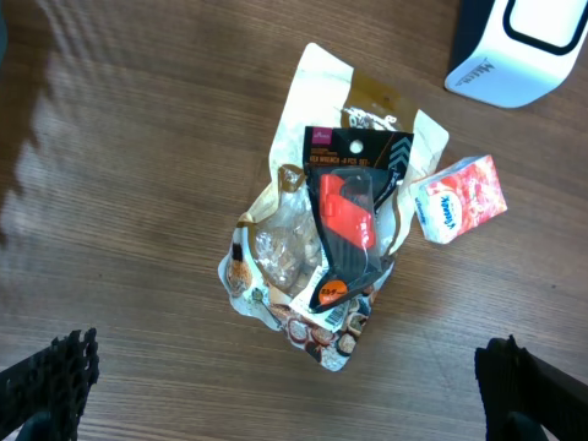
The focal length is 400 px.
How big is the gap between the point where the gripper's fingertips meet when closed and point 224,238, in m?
0.223

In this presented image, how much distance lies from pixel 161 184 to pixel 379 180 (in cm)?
16.3

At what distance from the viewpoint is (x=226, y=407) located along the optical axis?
30.6cm

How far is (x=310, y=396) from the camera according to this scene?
32.4 centimetres

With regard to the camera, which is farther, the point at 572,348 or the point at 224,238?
the point at 572,348

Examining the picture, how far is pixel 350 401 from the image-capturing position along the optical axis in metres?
0.333

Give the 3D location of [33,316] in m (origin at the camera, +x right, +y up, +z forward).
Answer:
(-0.184, -0.068, 0.274)

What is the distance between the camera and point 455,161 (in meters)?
0.369

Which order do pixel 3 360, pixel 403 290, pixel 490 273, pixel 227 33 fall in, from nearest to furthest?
1. pixel 3 360
2. pixel 227 33
3. pixel 403 290
4. pixel 490 273

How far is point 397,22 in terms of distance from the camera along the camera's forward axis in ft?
1.177

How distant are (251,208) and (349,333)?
13.0 cm

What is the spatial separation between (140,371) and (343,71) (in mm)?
279

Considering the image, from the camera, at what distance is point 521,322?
381 mm

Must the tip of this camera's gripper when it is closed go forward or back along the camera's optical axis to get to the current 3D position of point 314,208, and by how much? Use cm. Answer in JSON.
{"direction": "forward", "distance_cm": 20.3}

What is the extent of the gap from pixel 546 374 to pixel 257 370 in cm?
26.7

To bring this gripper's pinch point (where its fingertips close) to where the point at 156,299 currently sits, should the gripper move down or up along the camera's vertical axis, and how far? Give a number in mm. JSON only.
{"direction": "down", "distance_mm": 25}

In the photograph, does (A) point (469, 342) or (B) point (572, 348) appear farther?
(B) point (572, 348)

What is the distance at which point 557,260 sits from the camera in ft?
1.297

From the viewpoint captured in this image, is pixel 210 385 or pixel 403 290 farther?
pixel 403 290

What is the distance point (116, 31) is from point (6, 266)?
190 mm

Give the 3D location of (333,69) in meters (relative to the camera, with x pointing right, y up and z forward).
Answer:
(0.031, 0.119, 0.313)

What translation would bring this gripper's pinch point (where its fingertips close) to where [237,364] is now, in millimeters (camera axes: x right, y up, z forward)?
(-41, -79, 215)

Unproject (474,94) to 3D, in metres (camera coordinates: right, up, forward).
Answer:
(0.165, 0.115, 0.368)

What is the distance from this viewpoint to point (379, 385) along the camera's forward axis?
34.0 centimetres

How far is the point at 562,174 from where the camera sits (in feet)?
1.315

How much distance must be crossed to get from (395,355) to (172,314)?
7.53 inches

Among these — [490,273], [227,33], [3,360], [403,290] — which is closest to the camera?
[3,360]
